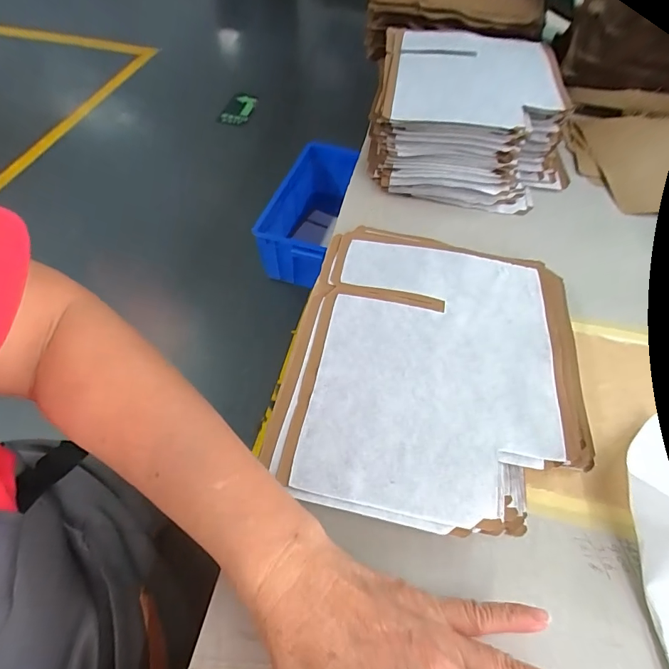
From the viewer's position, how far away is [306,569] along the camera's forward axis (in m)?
0.21

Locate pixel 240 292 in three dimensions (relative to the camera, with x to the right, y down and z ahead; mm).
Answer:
(-519, -231, 2304)

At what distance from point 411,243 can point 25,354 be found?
0.31m

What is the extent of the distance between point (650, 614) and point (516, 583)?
0.255ft

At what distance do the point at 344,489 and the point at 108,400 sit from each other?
0.491ft

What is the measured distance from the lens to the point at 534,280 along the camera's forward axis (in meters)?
0.38

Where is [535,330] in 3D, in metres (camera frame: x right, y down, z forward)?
(0.166, -0.003, 0.343)

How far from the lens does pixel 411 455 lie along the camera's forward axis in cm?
27.8

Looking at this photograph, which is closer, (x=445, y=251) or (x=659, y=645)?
(x=659, y=645)

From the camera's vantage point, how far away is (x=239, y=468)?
23.5 centimetres

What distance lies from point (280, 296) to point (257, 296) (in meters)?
0.14

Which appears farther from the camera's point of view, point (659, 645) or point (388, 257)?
point (388, 257)

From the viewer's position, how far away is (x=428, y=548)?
0.27m

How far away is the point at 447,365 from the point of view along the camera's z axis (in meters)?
0.32

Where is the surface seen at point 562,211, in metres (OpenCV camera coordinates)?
(0.259, -0.139, 0.472)

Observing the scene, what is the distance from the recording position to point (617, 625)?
253mm

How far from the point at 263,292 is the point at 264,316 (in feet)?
0.52

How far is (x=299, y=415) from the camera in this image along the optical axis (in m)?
0.30

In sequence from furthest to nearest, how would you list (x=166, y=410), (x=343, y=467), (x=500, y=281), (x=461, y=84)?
1. (x=461, y=84)
2. (x=500, y=281)
3. (x=343, y=467)
4. (x=166, y=410)

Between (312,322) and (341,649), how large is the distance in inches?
8.69

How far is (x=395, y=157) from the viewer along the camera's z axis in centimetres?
45.2

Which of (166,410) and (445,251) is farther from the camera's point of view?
(445,251)

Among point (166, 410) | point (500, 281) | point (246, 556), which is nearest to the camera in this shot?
point (246, 556)
